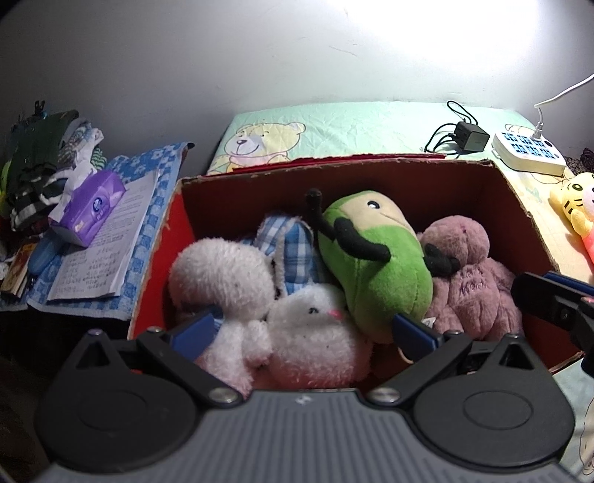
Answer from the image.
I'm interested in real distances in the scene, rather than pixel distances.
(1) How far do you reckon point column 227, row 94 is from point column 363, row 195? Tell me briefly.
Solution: approx 50.0 cm
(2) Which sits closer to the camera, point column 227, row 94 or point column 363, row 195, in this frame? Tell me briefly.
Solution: The nearer one is point column 363, row 195.
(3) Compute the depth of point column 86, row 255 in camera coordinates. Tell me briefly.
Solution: Depth: 37.1 cm.
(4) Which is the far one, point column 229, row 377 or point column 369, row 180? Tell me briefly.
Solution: Point column 369, row 180 is farther.
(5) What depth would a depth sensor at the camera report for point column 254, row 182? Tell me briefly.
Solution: Point column 254, row 182 sits about 22.2 cm away.
